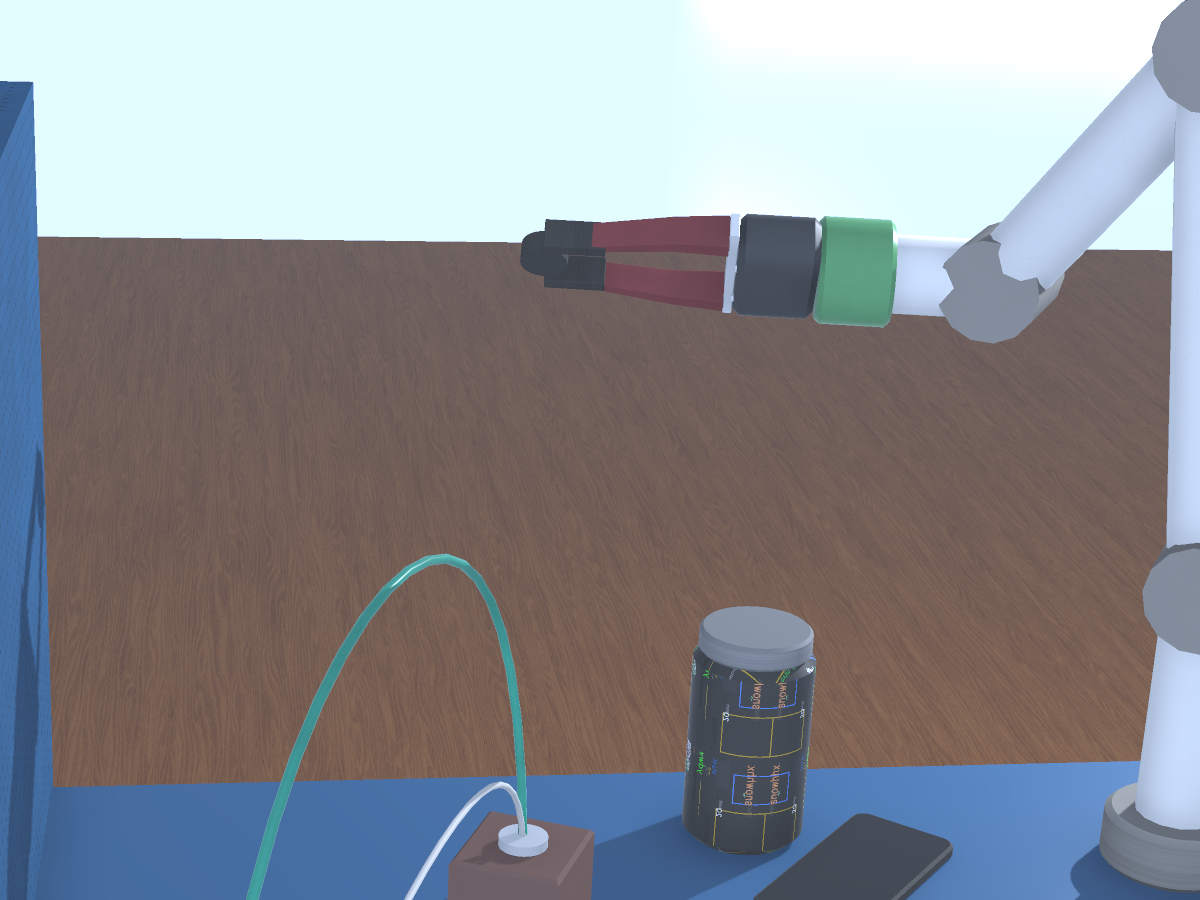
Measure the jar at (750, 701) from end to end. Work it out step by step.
Real span ≈ 15.0 cm
Edge pixels: (737, 854), (759, 607)
Span in the image = sqrt((759 - 737)^2 + (854 - 607)^2) = 248 px
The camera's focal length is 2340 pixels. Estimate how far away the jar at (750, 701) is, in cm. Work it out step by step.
Depth = focal length * real span / span in the image = 2340 * 15.0 / 248 = 141.5 cm
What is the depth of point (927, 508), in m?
4.150
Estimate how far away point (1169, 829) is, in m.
1.403
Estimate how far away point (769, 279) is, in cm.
146.8
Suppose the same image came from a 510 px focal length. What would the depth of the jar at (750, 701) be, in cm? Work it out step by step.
Depth = focal length * real span / span in the image = 510 * 15.0 / 248 = 30.8 cm
